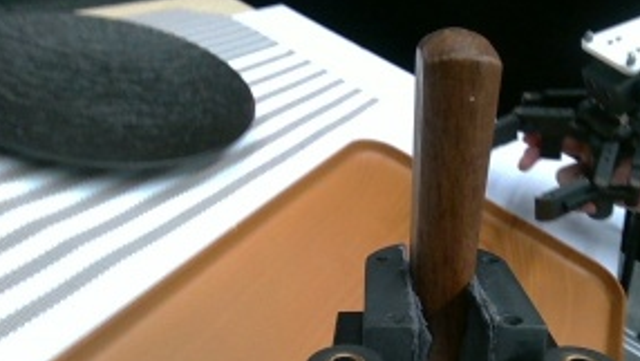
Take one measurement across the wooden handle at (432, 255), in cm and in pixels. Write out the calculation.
True size ≈ 1.2 cm
Endpoints: (410, 255), (474, 257)
Size in the image = √((474 − 410)² + (257 − 255)²) = 64 px
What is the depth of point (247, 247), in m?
0.31
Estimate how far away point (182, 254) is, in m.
0.30
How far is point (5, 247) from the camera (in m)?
0.26
